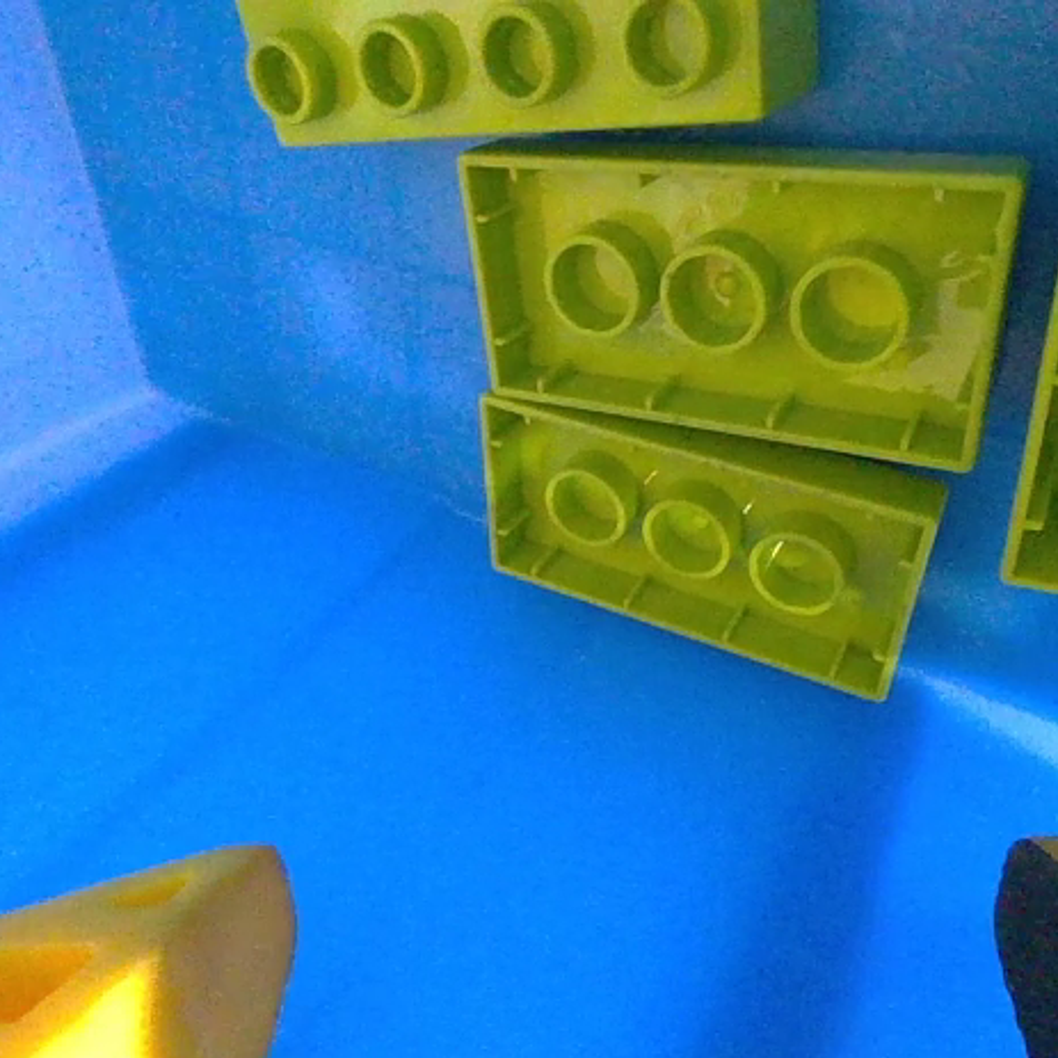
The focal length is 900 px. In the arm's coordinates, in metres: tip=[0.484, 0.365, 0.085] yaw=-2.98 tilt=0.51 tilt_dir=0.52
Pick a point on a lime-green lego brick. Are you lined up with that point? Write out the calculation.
Lime-green lego brick: at (339, 69)
Going straight down, the gripper lands at: (801, 621)
Offset right in the picture ≈ -0.058 m
Offset up in the picture ≈ 0.068 m
Picture right, in the arm's axes = (cos(yaw), sin(yaw)) = (cos(-2.98), sin(-2.98)) = (-0.987, -0.161)
Picture up, in the arm's axes = (-sin(yaw), cos(yaw)) = (0.161, -0.987)
Move = offset right × picture right + offset up × picture up = -0.058 × (-0.987, -0.161) + 0.068 × (0.161, -0.987) = (0.068, -0.058) m
New position = tip + move = (0.484, 0.365) + (0.068, -0.058) = (0.552, 0.307) m
Distance to move = √(0.068² + (-0.058)²) = 0.089 m
Lined up (within 0.02 m)? 0.089 ≥ 0.02, so no
